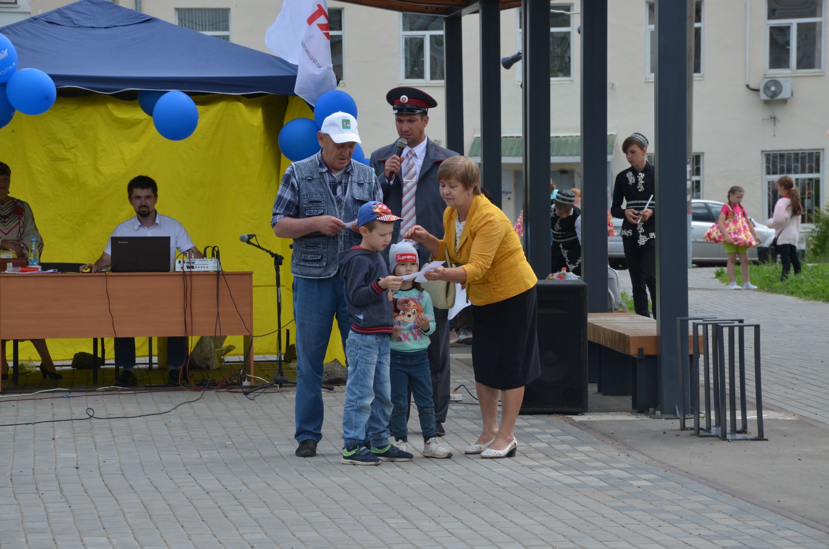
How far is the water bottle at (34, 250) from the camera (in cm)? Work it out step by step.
Opposite edges: (33, 237), (33, 267)
True size ≈ 25.7 cm
Size in the image = 267 − 237 = 30 px
Focal length ≈ 2060 px
Distance from the camera = focal length × true size ÷ size in the image = 2060 × 25.7 ÷ 30 = 1764.7 cm
